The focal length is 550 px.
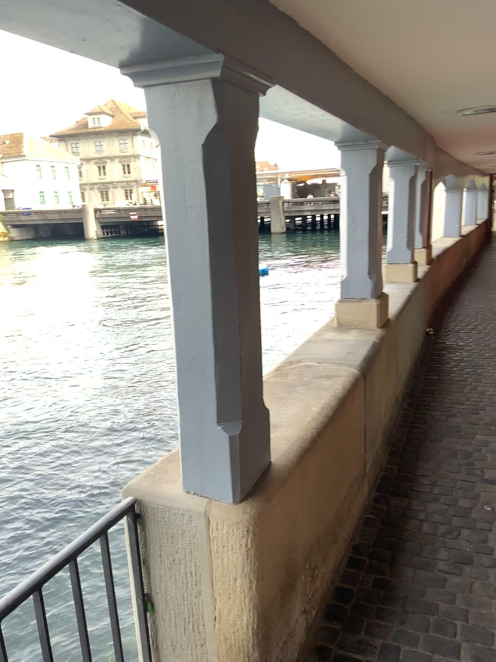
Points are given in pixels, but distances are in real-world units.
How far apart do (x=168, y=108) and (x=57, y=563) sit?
3.87ft

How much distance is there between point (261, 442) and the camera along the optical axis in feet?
5.62

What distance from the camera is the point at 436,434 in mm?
3547

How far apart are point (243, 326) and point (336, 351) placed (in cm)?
157

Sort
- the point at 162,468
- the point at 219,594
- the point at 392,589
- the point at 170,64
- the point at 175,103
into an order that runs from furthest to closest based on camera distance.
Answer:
the point at 392,589
the point at 162,468
the point at 219,594
the point at 175,103
the point at 170,64

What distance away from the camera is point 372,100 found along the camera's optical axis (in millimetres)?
2854

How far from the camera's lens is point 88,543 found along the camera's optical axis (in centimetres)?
150

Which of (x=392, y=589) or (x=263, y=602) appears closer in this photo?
(x=263, y=602)

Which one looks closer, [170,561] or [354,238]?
[170,561]

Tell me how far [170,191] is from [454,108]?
3123 millimetres

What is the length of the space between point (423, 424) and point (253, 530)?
246 centimetres

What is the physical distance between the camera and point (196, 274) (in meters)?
1.42

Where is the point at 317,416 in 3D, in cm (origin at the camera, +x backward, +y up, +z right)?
(-213, -36, 28)

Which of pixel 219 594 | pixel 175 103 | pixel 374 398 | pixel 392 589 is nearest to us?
pixel 175 103

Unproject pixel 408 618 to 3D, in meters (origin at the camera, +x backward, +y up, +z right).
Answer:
(-2.06, -1.10, 0.60)

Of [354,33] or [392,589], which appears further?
[392,589]

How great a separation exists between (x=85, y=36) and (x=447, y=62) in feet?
6.05

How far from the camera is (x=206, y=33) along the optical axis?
1.19m

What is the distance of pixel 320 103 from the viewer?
2.04 meters

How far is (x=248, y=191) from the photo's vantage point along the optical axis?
145cm

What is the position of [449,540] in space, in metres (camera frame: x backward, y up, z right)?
(-2.48, -0.98, 0.92)

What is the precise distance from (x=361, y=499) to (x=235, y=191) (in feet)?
6.59

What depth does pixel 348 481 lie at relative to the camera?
2.65m
